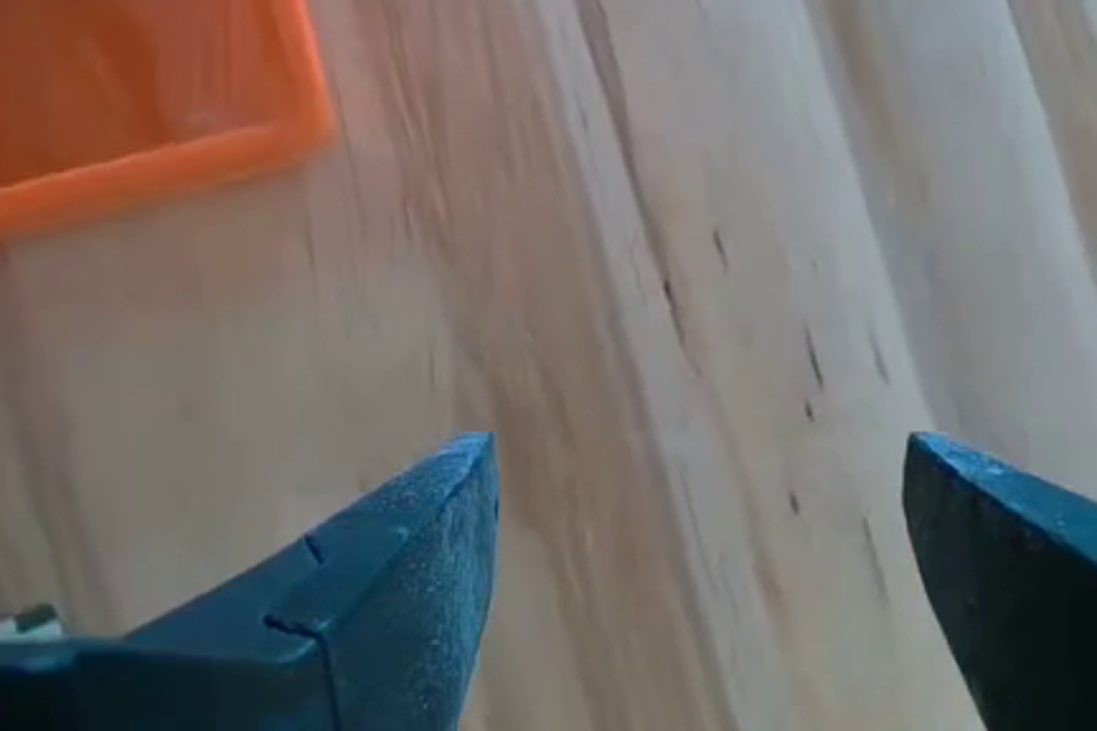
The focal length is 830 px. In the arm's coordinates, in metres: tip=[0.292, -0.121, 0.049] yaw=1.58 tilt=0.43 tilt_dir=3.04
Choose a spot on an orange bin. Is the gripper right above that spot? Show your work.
Orange bin: pixel (67, 77)
Spot straight below the gripper: (672, 432)
Error right in the picture ~ -0.121 m
Error up in the picture ~ 0.070 m
Picture right, in the arm's axes = (cos(yaw), sin(yaw)) = (cos(1.58), sin(1.58)) = (-0.009, 1.000)
Picture up, in the arm's axes = (-sin(yaw), cos(yaw)) = (-1.000, -0.009)
Move = error right * picture right + error up * picture up = -0.121 * (-0.009, 1.000) + 0.070 * (-1.000, -0.009) = (-0.069, -0.122) m
Goal = tip + move = (0.292, -0.121) + (-0.069, -0.122) = (0.223, -0.243) m
Length of the move = sqrt((-0.069)**2 + (-0.122)**2) = 0.140 m
Lined up (within 0.02 m)? 0.140 >= 0.02, so no
